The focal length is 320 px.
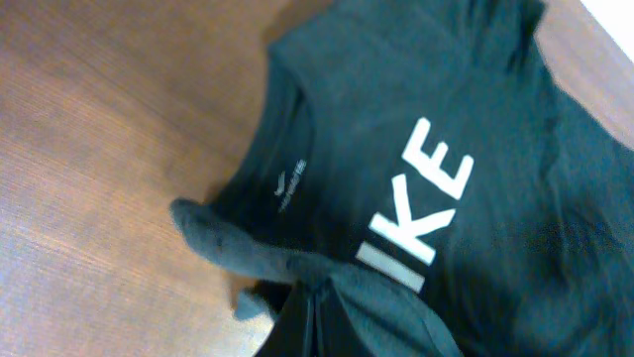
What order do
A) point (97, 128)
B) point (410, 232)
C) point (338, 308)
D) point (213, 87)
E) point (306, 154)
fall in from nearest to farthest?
point (338, 308), point (97, 128), point (213, 87), point (306, 154), point (410, 232)

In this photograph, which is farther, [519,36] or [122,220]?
[519,36]

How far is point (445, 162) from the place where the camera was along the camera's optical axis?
1.114ft

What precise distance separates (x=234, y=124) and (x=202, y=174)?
0.153 ft

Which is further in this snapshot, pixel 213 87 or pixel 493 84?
pixel 493 84

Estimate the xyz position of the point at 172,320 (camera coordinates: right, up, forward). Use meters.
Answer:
(-0.110, -0.107, 0.241)

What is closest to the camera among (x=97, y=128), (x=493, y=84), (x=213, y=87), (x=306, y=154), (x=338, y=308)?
(x=338, y=308)

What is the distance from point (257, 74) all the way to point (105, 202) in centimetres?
14.9

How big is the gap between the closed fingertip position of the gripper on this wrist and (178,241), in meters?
0.181

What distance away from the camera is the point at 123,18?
23.1cm

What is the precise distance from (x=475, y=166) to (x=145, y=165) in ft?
1.069

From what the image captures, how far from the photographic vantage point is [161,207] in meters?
0.238

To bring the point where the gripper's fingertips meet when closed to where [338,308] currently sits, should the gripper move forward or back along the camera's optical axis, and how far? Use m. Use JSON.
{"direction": "back", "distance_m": 0.024}

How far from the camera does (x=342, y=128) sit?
11.64 inches

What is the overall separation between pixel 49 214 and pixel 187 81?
13.1 cm

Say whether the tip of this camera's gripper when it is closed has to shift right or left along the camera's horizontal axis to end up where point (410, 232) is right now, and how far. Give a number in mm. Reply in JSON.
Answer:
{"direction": "right", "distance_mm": 93}

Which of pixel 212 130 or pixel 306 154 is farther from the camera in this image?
pixel 306 154

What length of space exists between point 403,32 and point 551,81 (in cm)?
22.1

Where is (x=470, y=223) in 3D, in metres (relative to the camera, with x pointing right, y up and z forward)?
(0.167, -0.049, 0.351)

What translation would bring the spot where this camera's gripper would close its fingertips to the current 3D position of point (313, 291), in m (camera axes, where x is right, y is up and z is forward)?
(0.000, 0.006, -0.014)

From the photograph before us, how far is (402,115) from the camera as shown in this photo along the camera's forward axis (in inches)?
12.61

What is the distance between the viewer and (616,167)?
453mm

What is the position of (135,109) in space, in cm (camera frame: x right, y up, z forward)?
(-13.3, 5.1, 23.3)

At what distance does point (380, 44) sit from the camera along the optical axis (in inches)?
12.27

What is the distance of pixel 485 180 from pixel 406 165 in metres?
0.110

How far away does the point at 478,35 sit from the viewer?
35.0cm

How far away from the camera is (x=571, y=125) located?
41.6 cm
